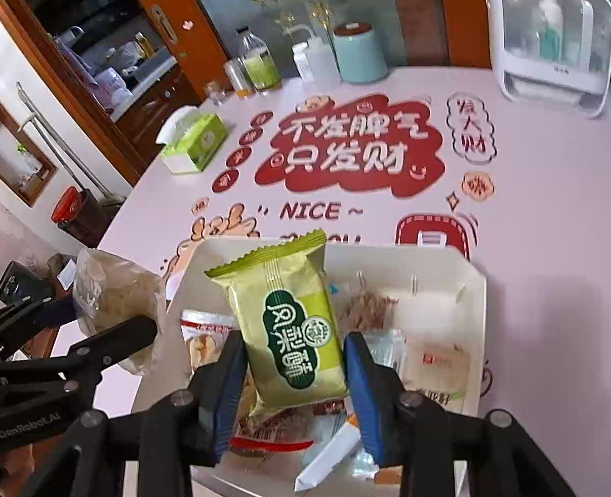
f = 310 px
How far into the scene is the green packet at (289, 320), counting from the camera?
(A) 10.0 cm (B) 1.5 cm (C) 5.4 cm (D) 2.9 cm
(A)
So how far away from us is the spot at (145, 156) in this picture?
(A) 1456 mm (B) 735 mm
(A)
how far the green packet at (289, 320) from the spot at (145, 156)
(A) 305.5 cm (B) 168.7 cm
(B)
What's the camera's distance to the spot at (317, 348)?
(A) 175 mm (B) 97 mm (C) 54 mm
(B)
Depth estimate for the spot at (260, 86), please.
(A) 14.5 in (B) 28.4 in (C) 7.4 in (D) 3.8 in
(B)
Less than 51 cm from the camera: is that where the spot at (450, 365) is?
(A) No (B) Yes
(B)
